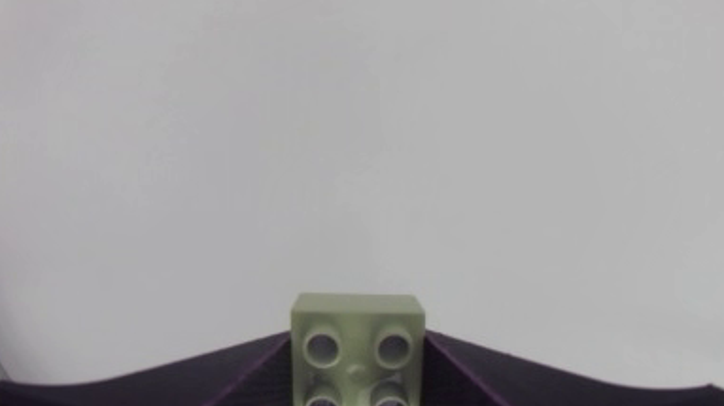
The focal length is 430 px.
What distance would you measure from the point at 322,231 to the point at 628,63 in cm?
24.5

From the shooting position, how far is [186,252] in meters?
0.22

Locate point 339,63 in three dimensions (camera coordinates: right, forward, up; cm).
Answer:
(-1.3, 23.6, 8.0)

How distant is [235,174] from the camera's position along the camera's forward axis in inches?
8.82

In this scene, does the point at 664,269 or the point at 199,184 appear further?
the point at 664,269

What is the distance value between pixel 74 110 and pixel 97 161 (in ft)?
0.13

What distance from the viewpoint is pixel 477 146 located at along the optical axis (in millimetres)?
238

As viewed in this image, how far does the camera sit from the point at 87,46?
223 millimetres

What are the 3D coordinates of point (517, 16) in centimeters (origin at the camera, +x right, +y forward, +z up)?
(10.1, 25.0, 12.4)

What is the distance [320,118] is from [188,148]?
0.07m

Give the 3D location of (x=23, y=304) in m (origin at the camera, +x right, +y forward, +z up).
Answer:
(-0.213, 0.203, -0.061)

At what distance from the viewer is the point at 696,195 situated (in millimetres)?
251

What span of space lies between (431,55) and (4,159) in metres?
0.28

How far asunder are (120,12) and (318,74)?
14.2cm

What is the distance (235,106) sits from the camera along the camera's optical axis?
22.8 centimetres

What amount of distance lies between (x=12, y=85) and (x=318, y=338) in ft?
0.93

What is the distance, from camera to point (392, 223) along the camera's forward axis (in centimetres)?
22.9

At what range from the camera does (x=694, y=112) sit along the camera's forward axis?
0.26 metres

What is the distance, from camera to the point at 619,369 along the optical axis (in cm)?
23.3

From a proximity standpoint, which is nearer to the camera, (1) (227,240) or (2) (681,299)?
(1) (227,240)
